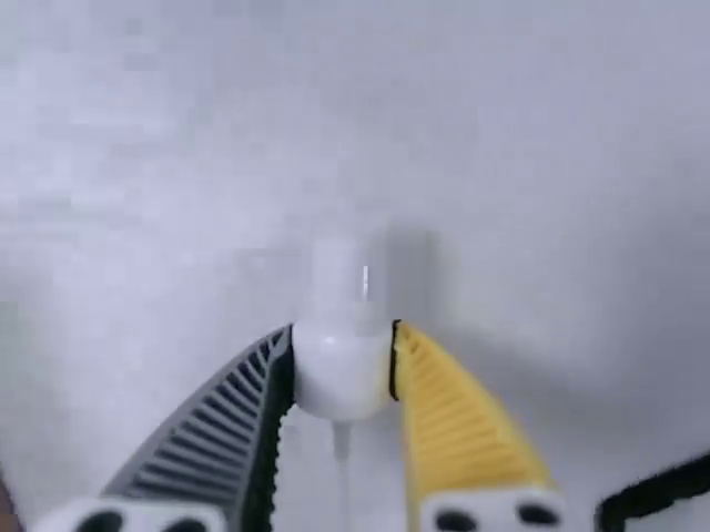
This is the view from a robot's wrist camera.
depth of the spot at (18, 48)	11 cm.
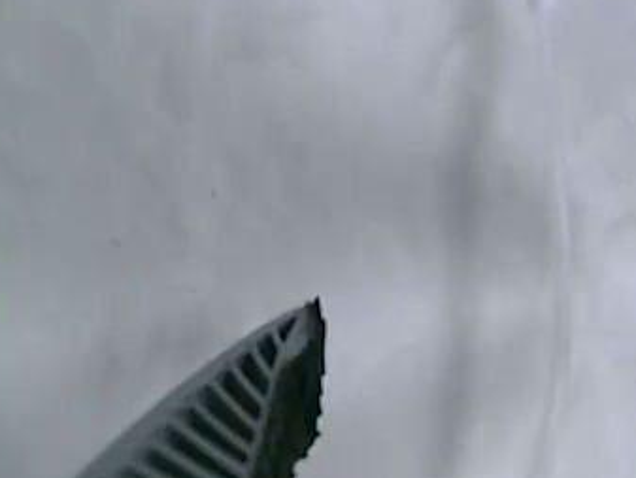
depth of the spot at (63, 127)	14 cm.
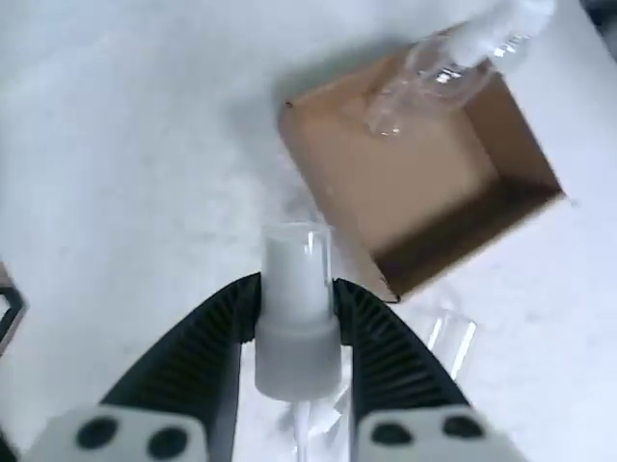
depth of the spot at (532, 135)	33 cm.
